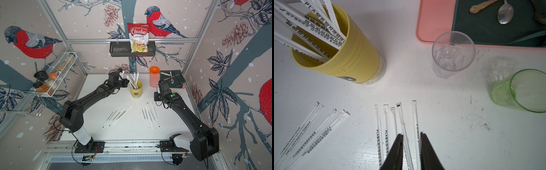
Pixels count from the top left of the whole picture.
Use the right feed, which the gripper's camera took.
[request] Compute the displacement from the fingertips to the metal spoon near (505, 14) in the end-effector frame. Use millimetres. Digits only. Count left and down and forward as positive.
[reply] (-268, -132, 265)
